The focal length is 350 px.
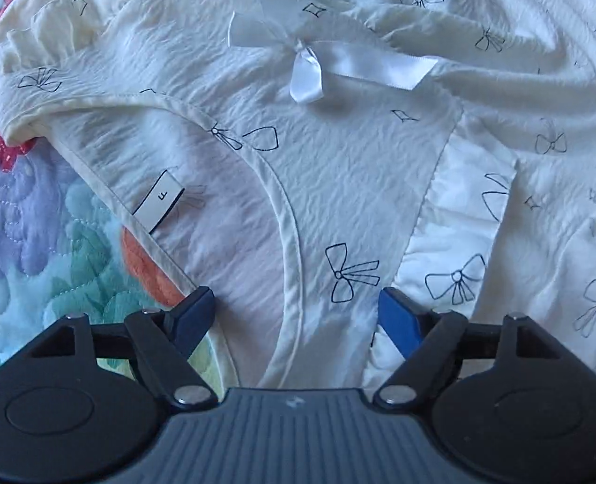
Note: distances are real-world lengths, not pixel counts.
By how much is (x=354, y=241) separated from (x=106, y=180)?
0.415 feet

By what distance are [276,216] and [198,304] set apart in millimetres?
57

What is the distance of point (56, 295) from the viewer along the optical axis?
143 millimetres

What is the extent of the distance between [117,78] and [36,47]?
0.244ft

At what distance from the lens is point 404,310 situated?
113mm

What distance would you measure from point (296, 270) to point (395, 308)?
0.05 meters

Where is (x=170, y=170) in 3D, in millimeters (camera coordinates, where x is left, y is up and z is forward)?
(61, 34, 159)

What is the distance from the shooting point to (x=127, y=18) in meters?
0.16

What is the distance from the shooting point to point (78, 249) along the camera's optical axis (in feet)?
0.49

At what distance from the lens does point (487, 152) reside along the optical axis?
6.80 inches

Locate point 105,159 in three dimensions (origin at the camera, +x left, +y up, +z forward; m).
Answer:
(0.099, 0.041, 0.157)

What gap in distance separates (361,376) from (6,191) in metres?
0.21

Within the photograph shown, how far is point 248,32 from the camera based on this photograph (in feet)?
0.54

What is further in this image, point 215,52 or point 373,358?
point 215,52

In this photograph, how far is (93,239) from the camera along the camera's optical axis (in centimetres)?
15.3

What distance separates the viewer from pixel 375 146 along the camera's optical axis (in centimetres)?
17.0

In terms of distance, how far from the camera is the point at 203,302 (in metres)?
0.12

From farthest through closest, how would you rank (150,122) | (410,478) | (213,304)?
(150,122) > (213,304) > (410,478)

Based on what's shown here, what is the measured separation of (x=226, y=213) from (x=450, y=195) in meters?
0.11

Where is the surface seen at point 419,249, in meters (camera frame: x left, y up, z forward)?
(-0.058, -0.004, 0.161)

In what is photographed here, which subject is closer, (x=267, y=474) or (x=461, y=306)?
(x=267, y=474)

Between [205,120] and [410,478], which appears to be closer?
[410,478]

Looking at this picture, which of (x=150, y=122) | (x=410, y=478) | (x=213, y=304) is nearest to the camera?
(x=410, y=478)
